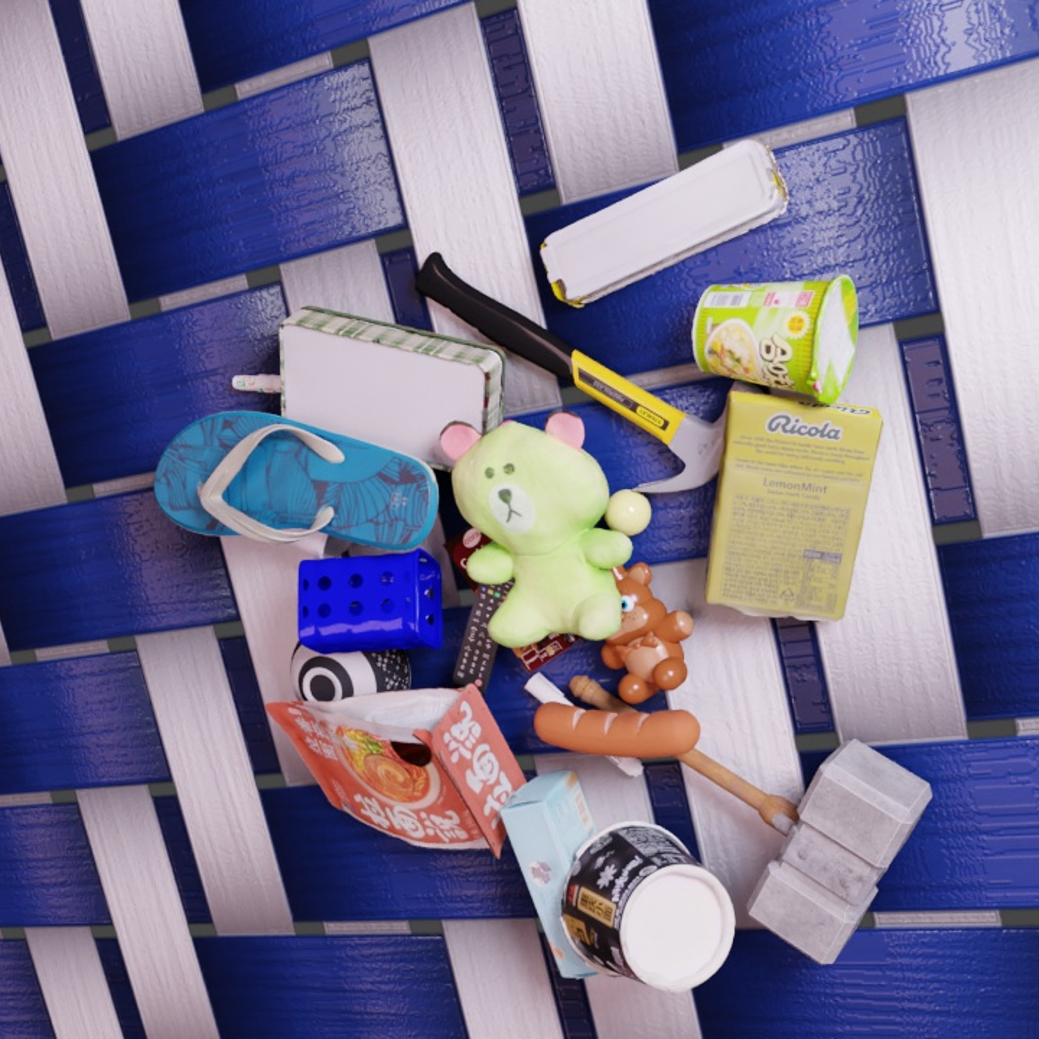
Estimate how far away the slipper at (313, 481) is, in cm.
117.2
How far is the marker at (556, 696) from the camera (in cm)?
121.4
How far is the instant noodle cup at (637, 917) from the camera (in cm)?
114.1
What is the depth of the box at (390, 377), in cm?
117.6
